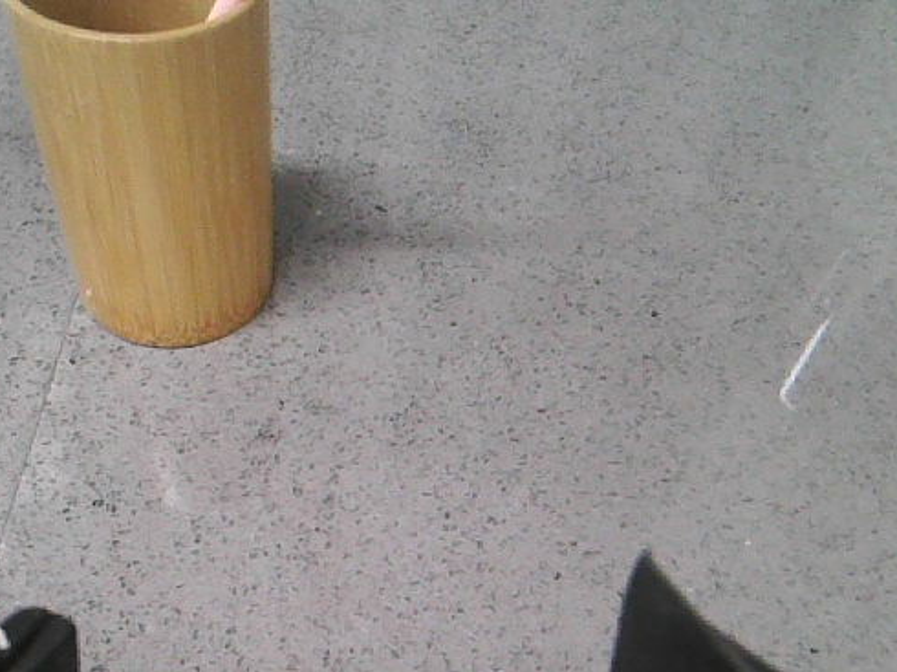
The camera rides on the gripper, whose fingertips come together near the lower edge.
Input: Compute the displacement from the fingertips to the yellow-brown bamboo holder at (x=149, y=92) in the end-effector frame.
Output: left 5.5 cm, up 6.7 cm, forward 18.0 cm
